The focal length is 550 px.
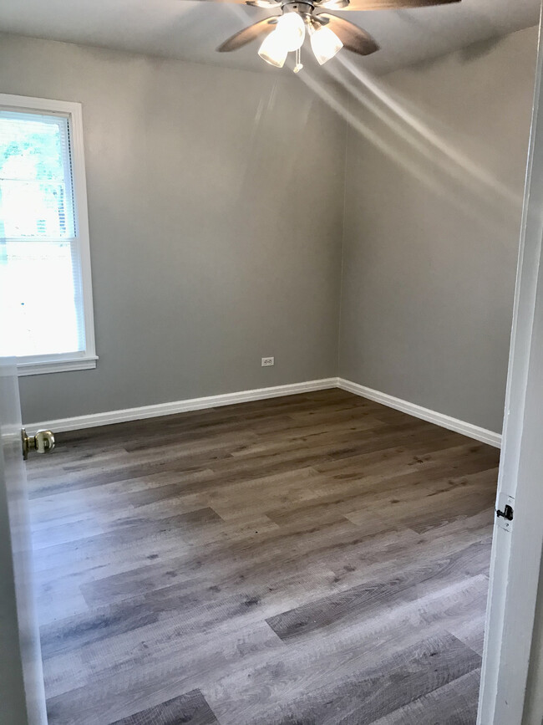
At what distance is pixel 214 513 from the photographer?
287 centimetres

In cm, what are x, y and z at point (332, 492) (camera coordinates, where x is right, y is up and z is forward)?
(35, -74, 312)

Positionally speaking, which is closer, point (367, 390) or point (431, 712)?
point (431, 712)

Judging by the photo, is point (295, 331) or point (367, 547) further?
point (295, 331)

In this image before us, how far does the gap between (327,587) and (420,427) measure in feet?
7.21

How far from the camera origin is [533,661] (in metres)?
0.88

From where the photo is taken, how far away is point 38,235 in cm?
379

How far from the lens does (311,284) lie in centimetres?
500

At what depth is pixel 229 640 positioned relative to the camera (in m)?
1.96

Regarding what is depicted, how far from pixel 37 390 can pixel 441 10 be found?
11.7 feet

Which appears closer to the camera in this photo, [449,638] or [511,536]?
[511,536]

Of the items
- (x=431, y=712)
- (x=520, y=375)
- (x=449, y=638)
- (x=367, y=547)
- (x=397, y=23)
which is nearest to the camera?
(x=520, y=375)

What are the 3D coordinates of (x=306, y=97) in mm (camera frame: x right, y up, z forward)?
(294, 2246, 4645)

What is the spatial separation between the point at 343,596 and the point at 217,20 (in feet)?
10.7

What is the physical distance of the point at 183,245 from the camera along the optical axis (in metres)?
4.33

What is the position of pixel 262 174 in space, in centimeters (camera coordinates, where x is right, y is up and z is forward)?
(-7, 157, 458)

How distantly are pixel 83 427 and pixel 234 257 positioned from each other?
182cm

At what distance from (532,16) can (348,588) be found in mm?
3316

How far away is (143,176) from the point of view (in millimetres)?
4094

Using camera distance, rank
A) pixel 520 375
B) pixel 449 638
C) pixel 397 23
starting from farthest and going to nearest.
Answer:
1. pixel 397 23
2. pixel 449 638
3. pixel 520 375

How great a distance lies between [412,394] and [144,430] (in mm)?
2176

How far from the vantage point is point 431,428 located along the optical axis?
13.8 ft

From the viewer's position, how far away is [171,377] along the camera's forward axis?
177 inches
